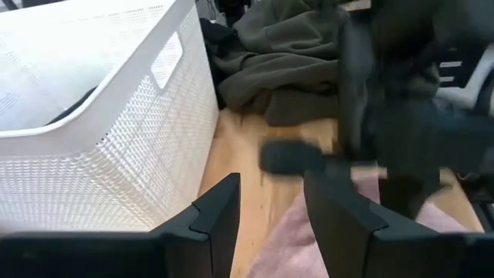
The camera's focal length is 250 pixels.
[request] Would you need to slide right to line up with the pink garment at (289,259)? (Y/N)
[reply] Y.
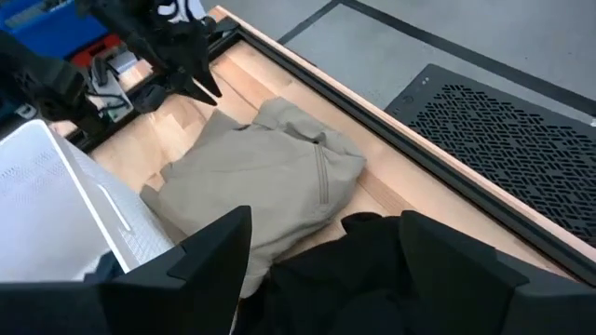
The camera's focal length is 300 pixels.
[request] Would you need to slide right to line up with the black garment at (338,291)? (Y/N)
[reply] Y.
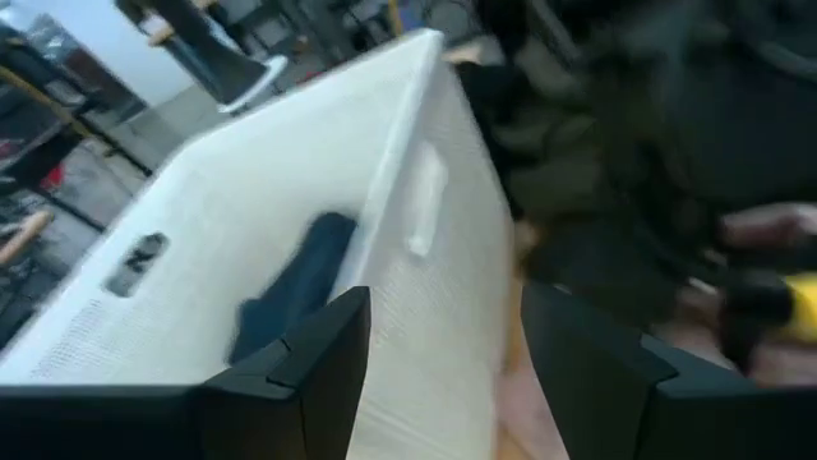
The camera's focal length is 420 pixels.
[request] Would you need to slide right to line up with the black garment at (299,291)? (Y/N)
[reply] N.
